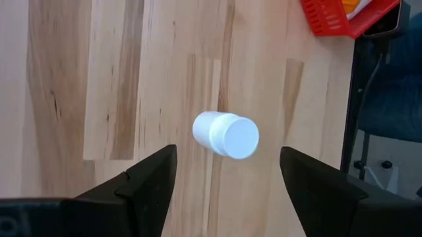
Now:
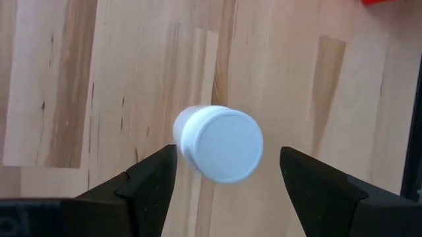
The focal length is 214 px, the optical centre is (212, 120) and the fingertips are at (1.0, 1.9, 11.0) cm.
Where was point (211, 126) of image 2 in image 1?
[230, 129]
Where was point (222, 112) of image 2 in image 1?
[236, 120]
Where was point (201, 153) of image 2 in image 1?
[226, 147]
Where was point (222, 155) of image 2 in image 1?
[237, 145]
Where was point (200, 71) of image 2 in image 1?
[210, 87]
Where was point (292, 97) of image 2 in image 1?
[270, 102]
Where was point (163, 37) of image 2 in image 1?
[185, 65]
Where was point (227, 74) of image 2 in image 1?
[227, 87]
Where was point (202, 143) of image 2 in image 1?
[226, 141]
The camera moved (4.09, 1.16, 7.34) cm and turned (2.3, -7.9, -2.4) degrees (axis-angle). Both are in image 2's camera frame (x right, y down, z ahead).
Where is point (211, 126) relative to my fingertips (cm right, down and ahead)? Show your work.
In image 1: (230, 129)
Lens distortion: small
Without the rotation = (230, 129) rotated by (-2.3, 7.9, 2.4) degrees = (260, 139)
Parallax in x = 260 - 211 = 49 px
Pixels from centre = 260 - 212 = 48 px
Depth = (focal length * move right - pixels from centre * move ahead) / parallax = (214 * 4.09 - 48 * 7.34) / 49 = (875.26 - 352.32) / 49 = 522.94 / 49 = 10.7 cm
Right of the camera = (x - centre x) * depth / focal length = (211 - 212) * 10.7 / 214 = 0.0 cm
Down from the camera = (y - centre y) * depth / focal length = (126 - 120) * 10.7 / 214 = 0.3 cm
From the fingertips = (right, down, depth) - fingertips = (0.0, 0.3, 10.7) - (1.0, 1.9, 11.0) = (-1.0, -1.6, -0.3) cm
Would the fingertips close on that exact spot? maybe
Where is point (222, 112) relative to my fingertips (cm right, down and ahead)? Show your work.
In image 1: (236, 120)
Lens distortion: small
Without the rotation = (236, 120) rotated by (-2.3, 7.9, 2.4) degrees = (266, 130)
Parallax in x = 266 - 222 = 44 px
Pixels from centre = 266 - 212 = 54 px
Depth = (focal length * move right - pixels from centre * move ahead) / parallax = (214 * 4.09 - 54 * 7.34) / 44 = (875.26 - 396.36) / 44 = 478.9 / 44 = 10.9 cm
Right of the camera = (x - centre x) * depth / focal length = (222 - 212) * 10.9 / 214 = 0.5 cm
Down from the camera = (y - centre y) * depth / focal length = (112 - 120) * 10.9 / 214 = -0.4 cm
From the fingertips = (right, down, depth) - fingertips = (0.5, -0.4, 10.9) - (1.0, 1.9, 11.0) = (-0.5, -2.3, -0.1) cm
Would the fingertips close on that exact spot? no
